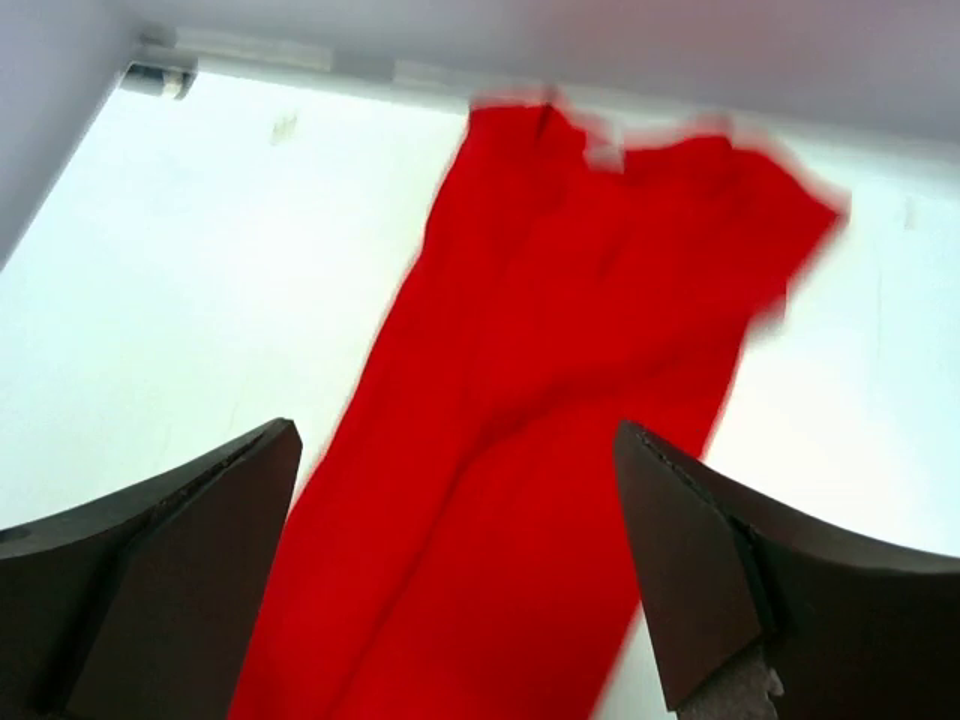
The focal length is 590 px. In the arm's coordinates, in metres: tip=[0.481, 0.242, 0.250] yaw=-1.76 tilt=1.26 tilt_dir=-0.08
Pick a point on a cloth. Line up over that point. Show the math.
Cloth: pixel (455, 584)
Spot straight below the gripper: (584, 521)
Gap right in the image ≈ -0.082 m
Gap up in the image ≈ -0.036 m
Image right, in the arm's axes = (cos(yaw), sin(yaw)) = (cos(-1.76), sin(-1.76)) = (-0.188, -0.982)
Image up, in the arm's axes = (-sin(yaw), cos(yaw)) = (0.982, -0.188)
Move = gap right · image right + gap up · image up = -0.082 · (-0.188, -0.982) + (-0.036) · (0.982, -0.188) = (-0.020, 0.087) m
New position = tip + move = (0.481, 0.242) + (-0.020, 0.087) = (0.461, 0.329) m
Length of the move = √((-0.020)² + 0.087²) = 0.089 m
Lined up to begin with (within 0.02 m)? 0.089 ≥ 0.02, so no
